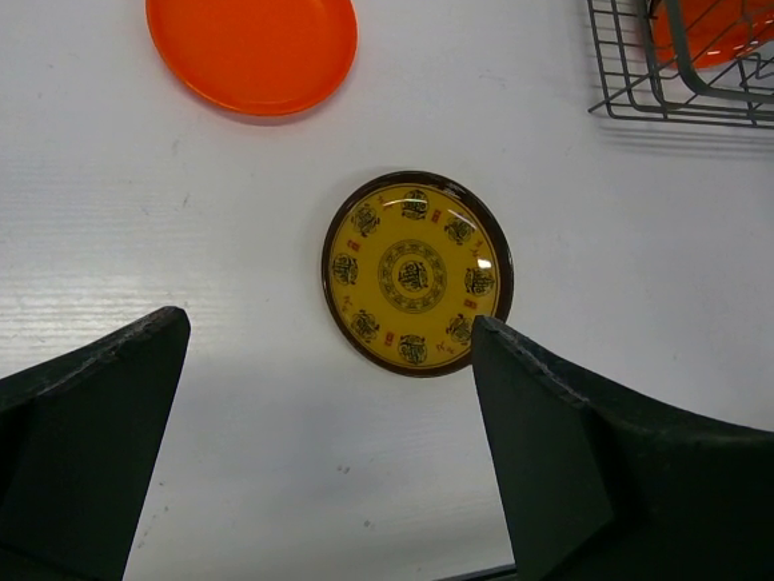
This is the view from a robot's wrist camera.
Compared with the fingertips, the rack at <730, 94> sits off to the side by 281 millimeters right.
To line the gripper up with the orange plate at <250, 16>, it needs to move 68 millimeters left.
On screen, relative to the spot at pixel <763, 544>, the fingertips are higher.
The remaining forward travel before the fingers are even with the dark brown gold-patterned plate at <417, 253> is 177 millimeters.
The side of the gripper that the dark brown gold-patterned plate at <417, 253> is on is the right.
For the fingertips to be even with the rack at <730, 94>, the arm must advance 254 millimeters.
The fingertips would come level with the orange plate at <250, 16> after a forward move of 304 millimeters.
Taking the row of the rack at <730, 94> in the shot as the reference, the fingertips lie below it.
